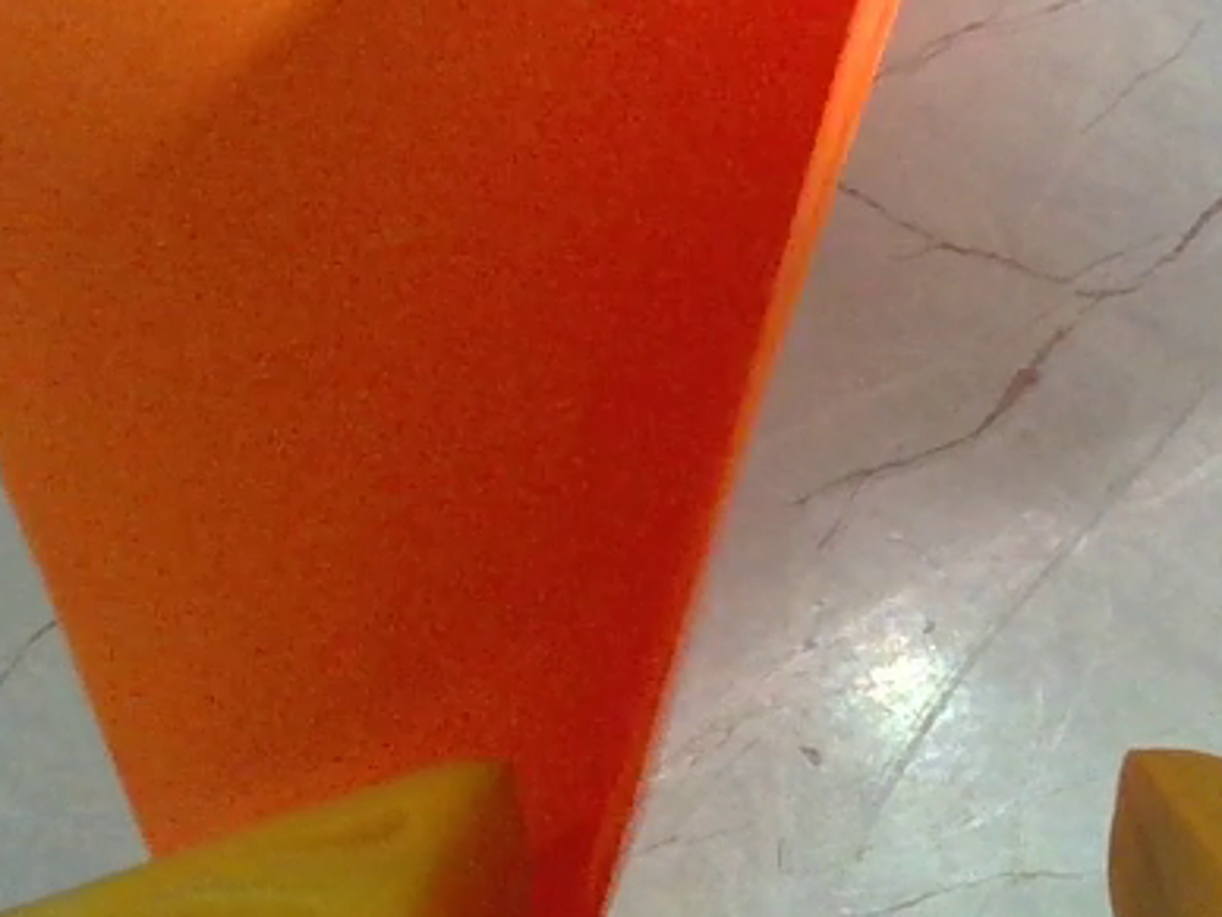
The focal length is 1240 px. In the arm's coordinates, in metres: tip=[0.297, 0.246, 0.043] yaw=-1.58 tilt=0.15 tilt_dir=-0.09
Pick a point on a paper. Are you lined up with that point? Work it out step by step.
Paper: at (357, 118)
Spot straight below the gripper: (809, 619)
Gap right in the image ~ -0.031 m
Gap up in the image ~ 0.052 m
Image right, in the arm's axes = (cos(yaw), sin(yaw)) = (cos(-1.58), sin(-1.58)) = (-0.009, -1.000)
Image up, in the arm's axes = (-sin(yaw), cos(yaw)) = (1.000, -0.009)
Move = gap right * image right + gap up * image up = -0.031 * (-0.009, -1.000) + 0.052 * (1.000, -0.009) = (0.052, 0.031) m
Target = tip + move = (0.297, 0.246) + (0.052, 0.031) = (0.349, 0.277) m
Distance to move = sqrt(0.052**2 + 0.031**2) = 0.061 m
Lined up (within 0.02 m)? 0.061 >= 0.02, so no
